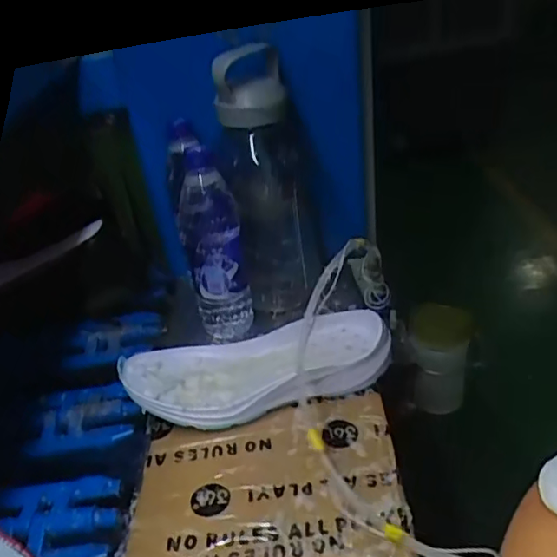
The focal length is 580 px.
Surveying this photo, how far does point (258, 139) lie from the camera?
0.632m

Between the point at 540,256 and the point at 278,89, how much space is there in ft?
6.862

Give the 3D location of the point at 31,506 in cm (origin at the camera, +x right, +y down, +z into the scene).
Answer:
(-24.0, 22.2, 56.8)

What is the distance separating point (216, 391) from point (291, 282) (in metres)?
0.190

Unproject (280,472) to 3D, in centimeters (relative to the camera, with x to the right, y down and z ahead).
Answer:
(0.2, 17.5, 52.7)

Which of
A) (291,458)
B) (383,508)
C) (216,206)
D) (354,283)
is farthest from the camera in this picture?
(354,283)

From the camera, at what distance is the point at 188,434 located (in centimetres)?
57.0

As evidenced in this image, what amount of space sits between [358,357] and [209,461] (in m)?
0.181

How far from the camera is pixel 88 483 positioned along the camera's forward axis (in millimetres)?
583

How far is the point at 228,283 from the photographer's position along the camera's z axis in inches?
25.69

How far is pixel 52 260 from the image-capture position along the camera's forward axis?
77.1 cm

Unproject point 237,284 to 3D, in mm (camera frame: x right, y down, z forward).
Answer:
(-47, 6, 660)

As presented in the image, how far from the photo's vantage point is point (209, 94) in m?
0.614

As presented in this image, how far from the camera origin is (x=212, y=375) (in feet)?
1.995

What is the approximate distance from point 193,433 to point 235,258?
201 millimetres

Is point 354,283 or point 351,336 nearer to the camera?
point 351,336

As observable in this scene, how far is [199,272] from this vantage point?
2.140 feet

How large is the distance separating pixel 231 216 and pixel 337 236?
0.801ft

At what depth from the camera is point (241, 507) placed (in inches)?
19.70

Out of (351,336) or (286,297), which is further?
(286,297)

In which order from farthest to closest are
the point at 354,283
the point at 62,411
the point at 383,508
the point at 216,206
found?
the point at 354,283, the point at 62,411, the point at 216,206, the point at 383,508

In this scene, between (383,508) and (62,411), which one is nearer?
(383,508)

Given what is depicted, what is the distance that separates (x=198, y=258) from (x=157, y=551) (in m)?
0.295
